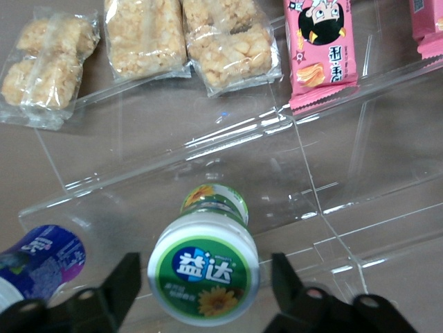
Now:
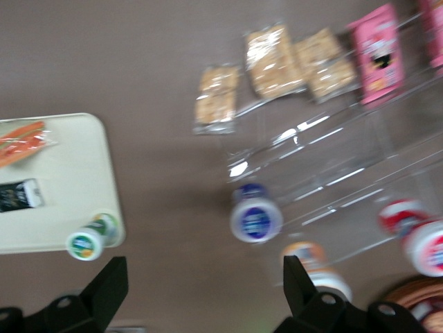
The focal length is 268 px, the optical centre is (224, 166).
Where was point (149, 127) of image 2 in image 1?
out of view
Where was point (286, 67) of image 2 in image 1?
[160, 26]
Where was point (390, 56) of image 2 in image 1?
[336, 23]
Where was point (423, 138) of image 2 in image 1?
[392, 184]
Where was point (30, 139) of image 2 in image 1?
out of view
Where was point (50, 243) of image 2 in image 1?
out of view
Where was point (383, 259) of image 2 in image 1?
out of view
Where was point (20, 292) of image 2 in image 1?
out of view
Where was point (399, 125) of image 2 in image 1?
[356, 159]
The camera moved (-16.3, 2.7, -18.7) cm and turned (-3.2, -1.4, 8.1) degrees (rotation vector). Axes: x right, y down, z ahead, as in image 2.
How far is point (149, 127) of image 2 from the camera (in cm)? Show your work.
In image 1: out of view, so can't triangulate
Depth ≈ 47.9 cm
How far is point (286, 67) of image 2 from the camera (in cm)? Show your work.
In image 1: (160, 26)
Lens distortion: small
With the camera's turn undone = (160, 26) rotated by (3.2, 1.4, -8.1) degrees = (144, 18)
Shift in x = 144 - 286 = -142 px
Pixels from centre = 144 - 224 = -80 px
Depth = (focal length · move right - pixels from centre · move ahead) / shift = (268 · (-16.3) - (-80) · (-18.7)) / (-142) = (-4368.4 - 1496) / (-142) = -5864.4 / (-142) = 41.3 cm
